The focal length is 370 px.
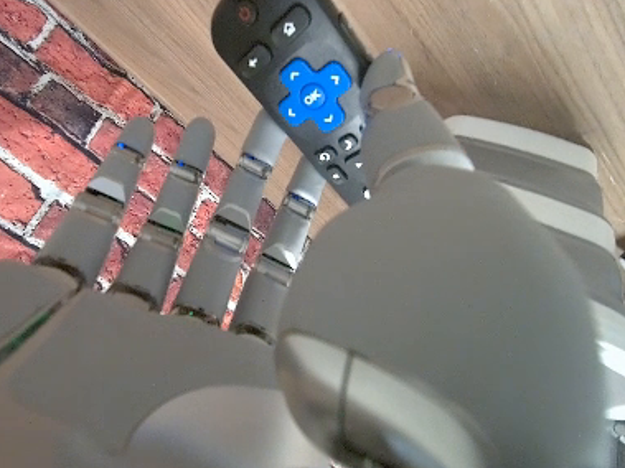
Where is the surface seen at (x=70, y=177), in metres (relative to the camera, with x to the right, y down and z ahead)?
(-0.350, -0.076, 0.472)

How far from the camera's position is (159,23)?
0.424m

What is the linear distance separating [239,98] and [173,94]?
0.122 metres

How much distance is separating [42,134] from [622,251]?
729 millimetres

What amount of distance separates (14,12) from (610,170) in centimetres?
72.4

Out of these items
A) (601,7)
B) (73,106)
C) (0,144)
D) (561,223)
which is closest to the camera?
(601,7)

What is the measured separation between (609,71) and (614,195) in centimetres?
14.5

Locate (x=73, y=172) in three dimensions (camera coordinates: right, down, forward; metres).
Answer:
(-0.346, -0.083, 0.475)

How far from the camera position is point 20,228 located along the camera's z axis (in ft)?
1.432

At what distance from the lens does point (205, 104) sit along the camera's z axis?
0.523 metres

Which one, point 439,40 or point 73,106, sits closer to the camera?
point 439,40

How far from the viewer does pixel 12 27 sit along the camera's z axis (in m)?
0.434

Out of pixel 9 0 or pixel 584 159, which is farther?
pixel 9 0

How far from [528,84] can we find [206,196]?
1.486ft

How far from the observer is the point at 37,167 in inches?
17.49

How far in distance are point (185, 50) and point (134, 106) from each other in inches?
5.92

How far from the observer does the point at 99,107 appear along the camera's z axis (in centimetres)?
50.2

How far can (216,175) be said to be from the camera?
0.629m

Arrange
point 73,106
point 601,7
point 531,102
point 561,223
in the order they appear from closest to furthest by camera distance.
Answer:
point 601,7 → point 561,223 → point 531,102 → point 73,106

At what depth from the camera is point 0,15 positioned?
42.4cm

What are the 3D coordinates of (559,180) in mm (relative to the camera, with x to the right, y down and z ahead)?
(205, -43, 360)

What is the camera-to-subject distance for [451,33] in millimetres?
337
